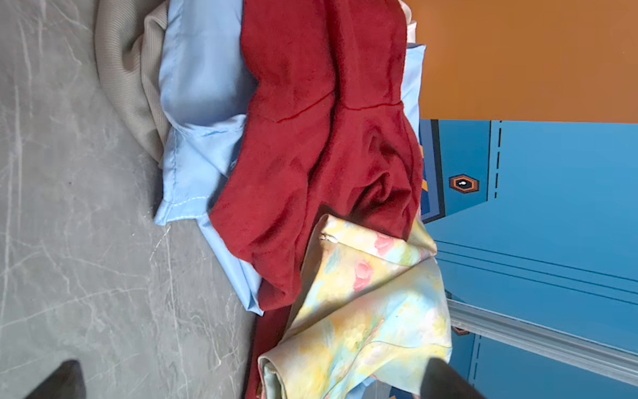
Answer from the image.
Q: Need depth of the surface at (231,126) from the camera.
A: The surface at (231,126) sits about 0.18 m away.
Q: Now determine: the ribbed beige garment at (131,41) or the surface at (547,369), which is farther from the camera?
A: The farther one is the surface at (547,369).
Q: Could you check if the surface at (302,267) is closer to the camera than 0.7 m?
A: Yes
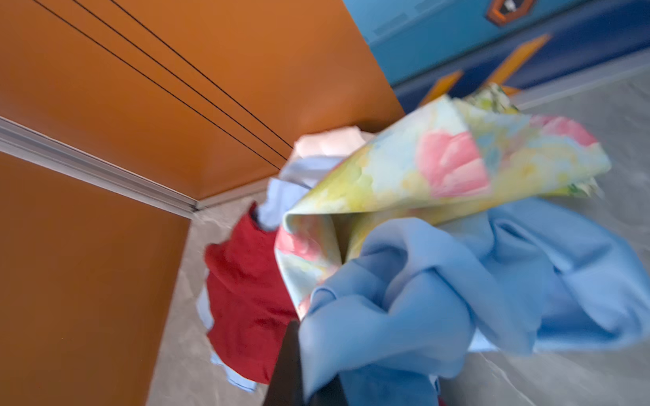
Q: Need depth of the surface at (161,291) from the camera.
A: The surface at (161,291) sits about 0.65 m away.
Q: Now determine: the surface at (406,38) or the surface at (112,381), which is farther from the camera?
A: The farther one is the surface at (112,381).
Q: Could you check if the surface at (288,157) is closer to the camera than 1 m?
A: Yes
